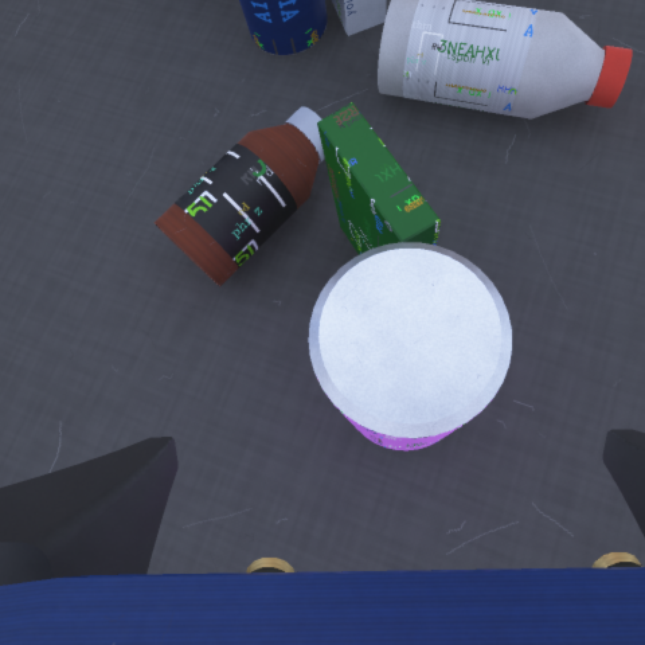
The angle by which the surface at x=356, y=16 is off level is 90 deg.
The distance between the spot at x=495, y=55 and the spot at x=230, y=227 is 166 mm.
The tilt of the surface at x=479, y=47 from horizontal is 32 deg.
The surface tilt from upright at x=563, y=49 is 57 deg.
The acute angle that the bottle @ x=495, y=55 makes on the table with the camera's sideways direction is 17 deg.
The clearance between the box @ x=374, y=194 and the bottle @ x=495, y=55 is 70 mm.
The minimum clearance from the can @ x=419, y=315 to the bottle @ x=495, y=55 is 132 mm.
